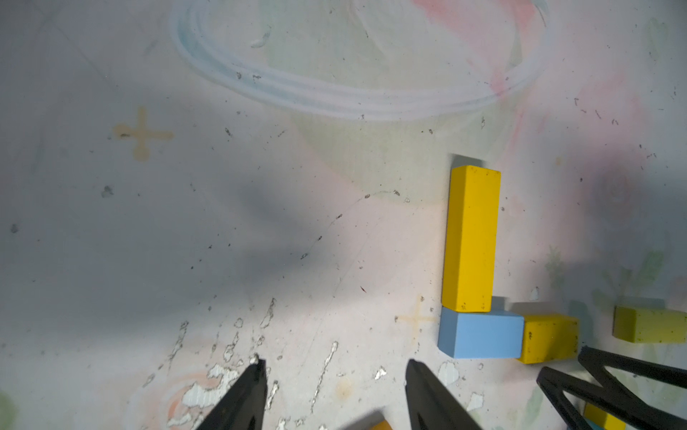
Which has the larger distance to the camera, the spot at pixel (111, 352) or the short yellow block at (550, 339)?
The short yellow block at (550, 339) is further away.
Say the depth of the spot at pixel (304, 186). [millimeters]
Approximately 140 millimeters.
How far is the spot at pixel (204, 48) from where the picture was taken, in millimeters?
The depth is 123 millimeters.
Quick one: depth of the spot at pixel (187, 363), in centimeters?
Looks like 12.4 centimeters.
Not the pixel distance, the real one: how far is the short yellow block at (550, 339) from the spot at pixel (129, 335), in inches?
About 10.6 inches, straight-line.
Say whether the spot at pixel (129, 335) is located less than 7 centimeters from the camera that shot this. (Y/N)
N
